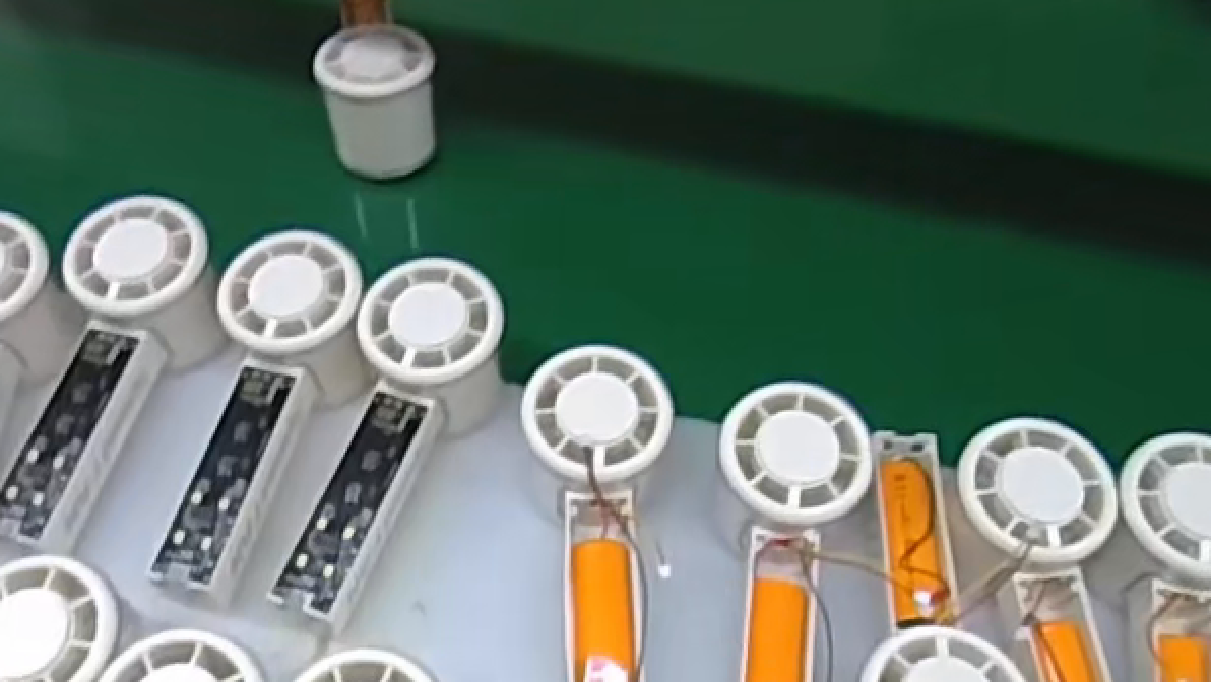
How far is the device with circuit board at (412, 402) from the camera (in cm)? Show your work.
Endpoints: (455, 259), (339, 632)
Real size ~ 15.8 cm
Size in pixels = sqrt((455 - 339)**2 + (632 - 259)**2) = 391 px
Focal length ~ 1190 px
Distance from the camera = focal length * real size / size in pixels = 1190 * 15.8 / 391 = 48.1 cm
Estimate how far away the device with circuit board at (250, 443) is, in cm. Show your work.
Endpoints: (317, 232), (224, 608)
Real size ~ 15.8 cm
Size in pixels = sqrt((317 - 224)**2 + (608 - 232)**2) = 387 px
Distance from the camera = focal length * real size / size in pixels = 1190 * 15.8 / 387 = 48.6 cm
